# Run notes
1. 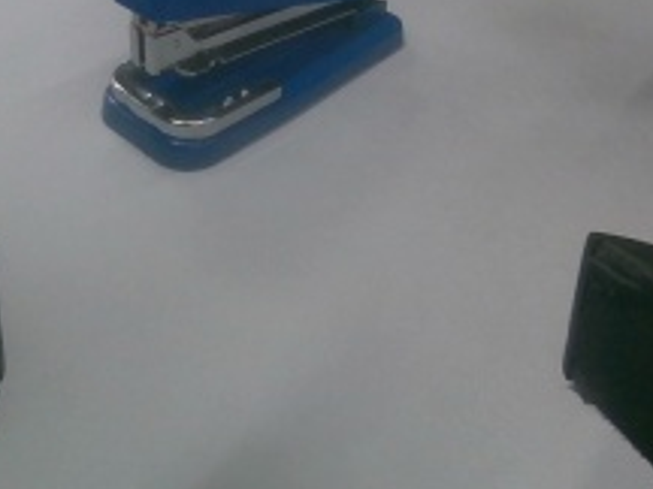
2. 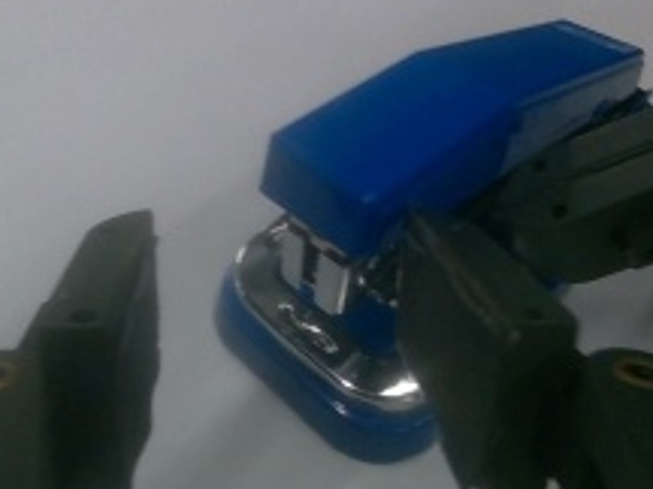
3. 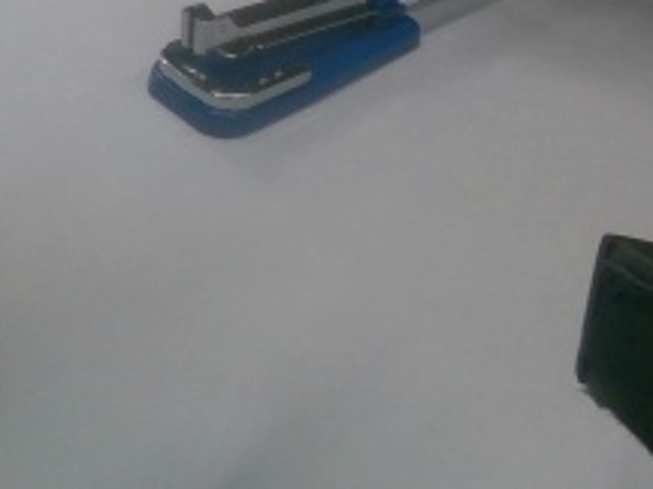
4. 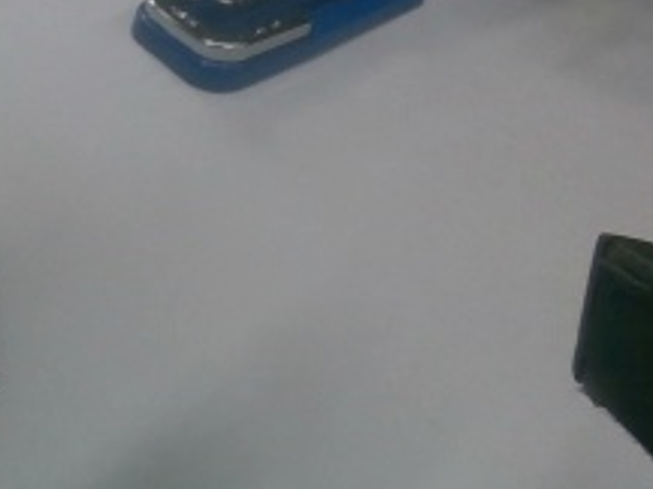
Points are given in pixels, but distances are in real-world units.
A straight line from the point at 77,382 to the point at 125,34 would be 5.9 inches long.
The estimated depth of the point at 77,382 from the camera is 5.9 inches.
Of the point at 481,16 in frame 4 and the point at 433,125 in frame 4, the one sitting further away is the point at 481,16 in frame 4.
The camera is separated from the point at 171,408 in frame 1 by 6.4 inches.
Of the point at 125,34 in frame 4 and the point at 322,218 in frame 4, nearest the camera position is the point at 322,218 in frame 4.
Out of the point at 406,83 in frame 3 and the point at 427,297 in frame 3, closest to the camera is the point at 427,297 in frame 3.
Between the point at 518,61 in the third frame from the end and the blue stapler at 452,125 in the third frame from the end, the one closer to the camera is the blue stapler at 452,125 in the third frame from the end.
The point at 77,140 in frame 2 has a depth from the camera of 7.6 inches.
